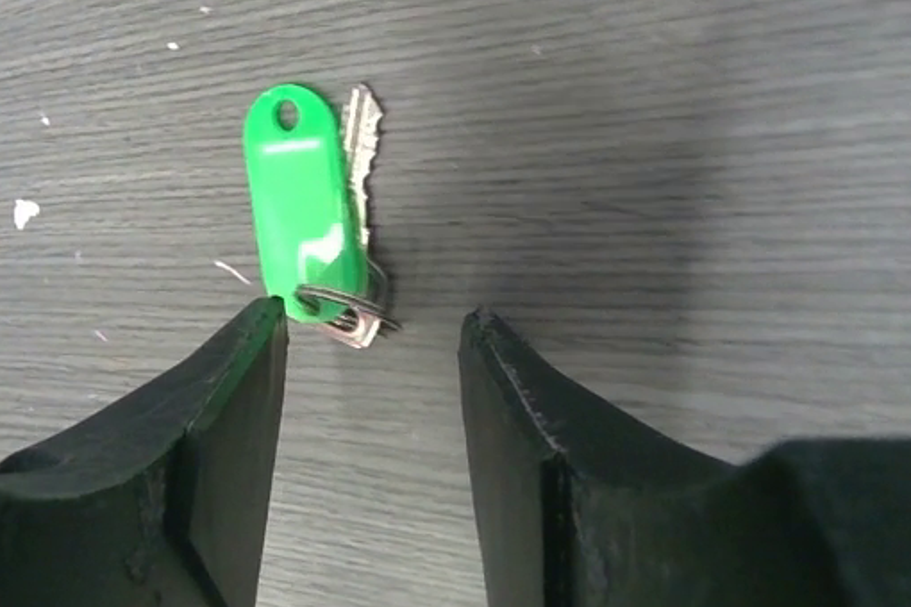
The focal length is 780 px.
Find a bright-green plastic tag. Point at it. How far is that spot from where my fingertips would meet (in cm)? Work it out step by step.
Where the fingertips would meet: pixel (369, 326), depth ≈ 14.9 cm
Bright-green plastic tag: pixel (297, 168), depth ≈ 15.2 cm
Ahead = object depth - fingertip depth = 15.2 - 14.9 = 0.3 cm
Right of the fingertips ≈ -1.4 cm
Down from the fingertips ≈ -3.1 cm
Distance = √(ahead² + right² + down²) = √(0.3² + (-1.4)² + (-3.1)²) = 3.4 cm
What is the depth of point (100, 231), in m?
0.189
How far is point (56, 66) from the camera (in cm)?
18.1
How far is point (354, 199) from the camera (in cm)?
15.2
